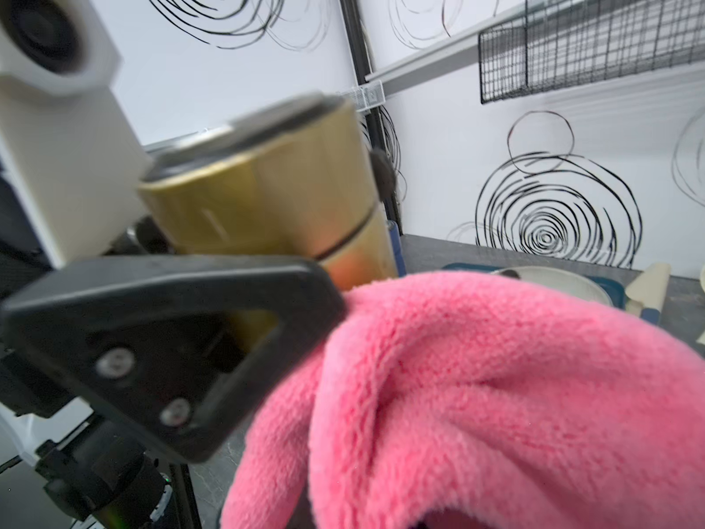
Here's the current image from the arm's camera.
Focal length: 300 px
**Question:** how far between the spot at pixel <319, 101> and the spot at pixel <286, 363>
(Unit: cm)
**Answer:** 5.8 centimetres

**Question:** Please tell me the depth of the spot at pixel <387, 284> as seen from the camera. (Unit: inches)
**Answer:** 2.6 inches

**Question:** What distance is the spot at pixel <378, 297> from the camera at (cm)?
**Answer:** 6.5 centimetres

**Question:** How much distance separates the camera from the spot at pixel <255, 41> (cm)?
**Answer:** 64.6 centimetres

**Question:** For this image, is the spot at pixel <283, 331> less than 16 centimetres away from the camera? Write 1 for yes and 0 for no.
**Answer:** 1

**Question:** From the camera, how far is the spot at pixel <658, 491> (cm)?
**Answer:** 5.4 centimetres

